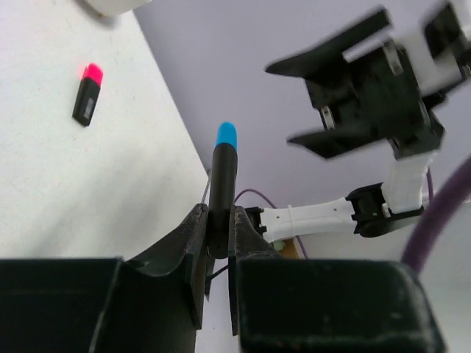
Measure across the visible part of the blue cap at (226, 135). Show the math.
Physical size ≈ 1.3 cm
Opposite edges: (217, 134), (236, 137)
Size in the image = √((236 − 217)² + (137 − 134)²) = 19 px
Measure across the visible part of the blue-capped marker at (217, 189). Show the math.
Physical size ≈ 1.3 cm
Opposite edges: (209, 189), (234, 191)
Size in the image = √((234 − 209)² + (191 − 189)²) = 25 px
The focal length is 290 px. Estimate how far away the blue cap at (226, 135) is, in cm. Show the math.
Depth = focal length × physical size / size in the image = 290 × 1.3 / 19 = 19.8 cm
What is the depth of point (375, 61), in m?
0.290
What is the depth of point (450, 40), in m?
0.241
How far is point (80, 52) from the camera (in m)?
0.428
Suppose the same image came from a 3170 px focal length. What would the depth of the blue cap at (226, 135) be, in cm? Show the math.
Depth = focal length × physical size / size in the image = 3170 × 1.3 / 19 = 216.9 cm
